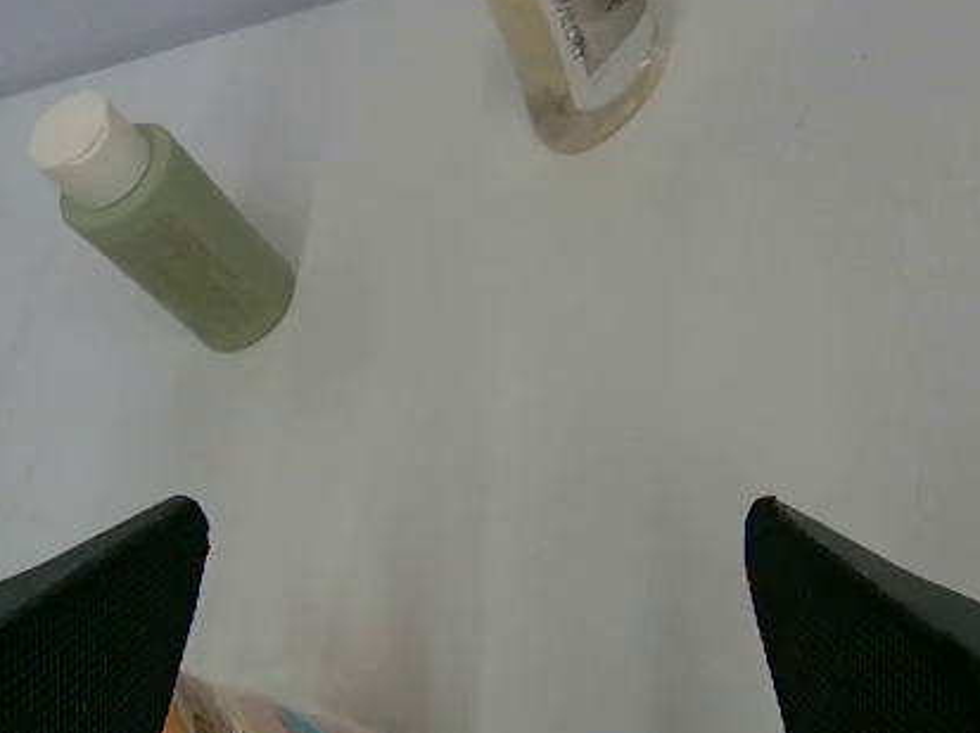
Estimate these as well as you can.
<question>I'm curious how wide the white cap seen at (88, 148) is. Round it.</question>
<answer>2 inches</answer>
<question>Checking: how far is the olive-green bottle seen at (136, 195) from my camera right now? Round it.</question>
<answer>18 inches</answer>
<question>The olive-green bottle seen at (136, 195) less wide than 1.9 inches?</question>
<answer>no</answer>
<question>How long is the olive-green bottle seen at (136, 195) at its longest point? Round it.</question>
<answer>6 inches</answer>
